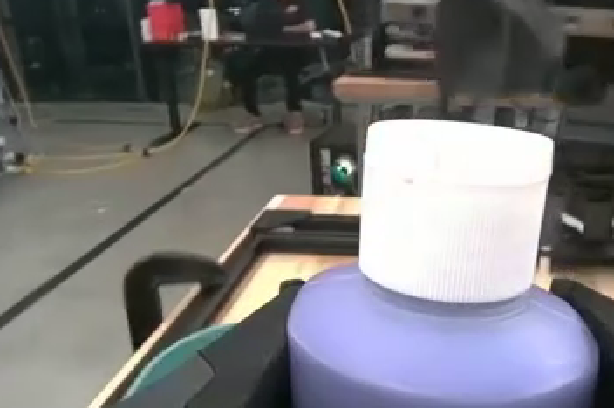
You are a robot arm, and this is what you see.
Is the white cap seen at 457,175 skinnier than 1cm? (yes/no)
no
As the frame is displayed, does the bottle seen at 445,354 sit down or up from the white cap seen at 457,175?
down
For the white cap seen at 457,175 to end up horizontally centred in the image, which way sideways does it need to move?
left
